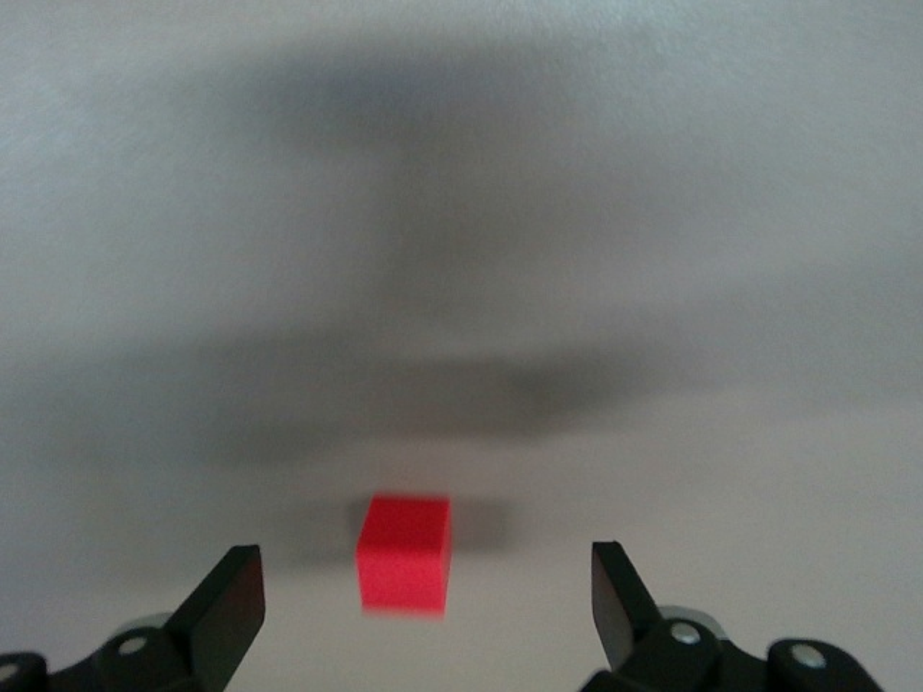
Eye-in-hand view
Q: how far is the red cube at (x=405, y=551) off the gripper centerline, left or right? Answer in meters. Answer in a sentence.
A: The sideways correction needed to align the end effector with the red cube at (x=405, y=551) is 0.010 meters to the left.
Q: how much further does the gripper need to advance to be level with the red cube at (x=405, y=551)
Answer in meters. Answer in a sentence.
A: Looking down the gripper's axis, the fingertips are behind the red cube at (x=405, y=551) by 0.034 meters.
